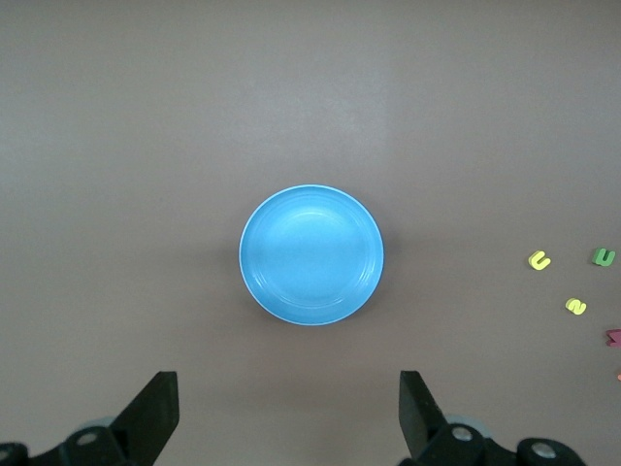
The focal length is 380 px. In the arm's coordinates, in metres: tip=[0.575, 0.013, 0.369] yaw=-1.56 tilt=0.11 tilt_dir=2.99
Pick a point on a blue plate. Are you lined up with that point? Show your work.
Blue plate: pixel (311, 249)
Where the gripper would land: (310, 230)
Gap right in the picture ≈ 0.002 m
Gap up in the picture ≈ -0.028 m
Picture right, in the arm's axes = (cos(yaw), sin(yaw)) = (cos(-1.56), sin(-1.56)) = (0.011, -1.000)
Picture up, in the arm's axes = (-sin(yaw), cos(yaw)) = (1.000, 0.011)
Move = gap right · picture right + gap up · picture up = 0.002 · (0.011, -1.000) + (-0.028) · (1.000, 0.011) = (-0.028, -0.002) m
Goal = tip + move = (0.575, 0.013) + (-0.028, -0.002) = (0.547, 0.011) m
Distance to move = √((-0.028)² + (-0.002)²) = 0.028 m
Lined up (within 0.02 m)? 0.028 ≥ 0.02, so no
